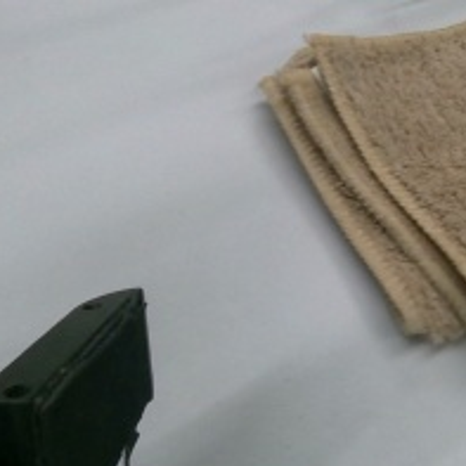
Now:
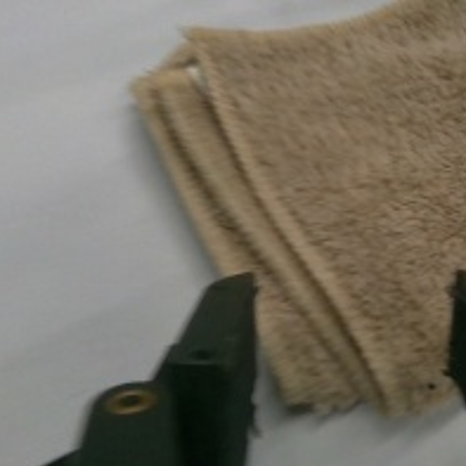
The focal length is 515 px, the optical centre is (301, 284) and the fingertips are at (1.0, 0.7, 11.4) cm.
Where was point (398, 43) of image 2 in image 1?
out of view
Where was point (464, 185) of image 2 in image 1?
out of view
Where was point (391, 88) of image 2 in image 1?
out of view
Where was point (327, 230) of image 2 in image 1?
[434, 197]
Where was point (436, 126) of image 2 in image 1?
out of view
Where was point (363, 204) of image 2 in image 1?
[461, 180]
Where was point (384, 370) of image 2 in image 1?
out of view
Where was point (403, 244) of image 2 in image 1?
out of view
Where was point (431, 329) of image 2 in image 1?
out of view
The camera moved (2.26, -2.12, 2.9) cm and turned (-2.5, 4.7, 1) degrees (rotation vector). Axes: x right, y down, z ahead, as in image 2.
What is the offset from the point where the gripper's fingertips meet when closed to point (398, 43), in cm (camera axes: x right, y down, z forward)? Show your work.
In image 1: out of view, so can't triangulate
Estimated depth: about 18.4 cm
Right of the camera = (x - centre x) * depth / focal length = (398 - 301) * 18.4 / 515 = 3.5 cm
Down from the camera = (y - centre y) * depth / focal length = (43 - 284) * 18.4 / 515 = -8.6 cm
Offset = (right, down, depth) - fingertips = (3.5, -8.6, 18.4) - (1.0, 0.7, 11.4) = (2.5, -9.3, 7.0) cm
Is that point where the fingertips would close? no
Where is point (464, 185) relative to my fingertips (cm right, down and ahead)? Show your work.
In image 1: out of view, so can't triangulate
Estimated depth: about 16.2 cm
Right of the camera = (x - centre x) * depth / focal length = (464 - 301) * 16.2 / 515 = 5.1 cm
Down from the camera = (y - centre y) * depth / focal length = (185 - 284) * 16.2 / 515 = -3.1 cm
Offset = (right, down, depth) - fingertips = (5.1, -3.1, 16.2) - (1.0, 0.7, 11.4) = (4.1, -3.8, 4.8) cm
Is that point where the fingertips would close? no
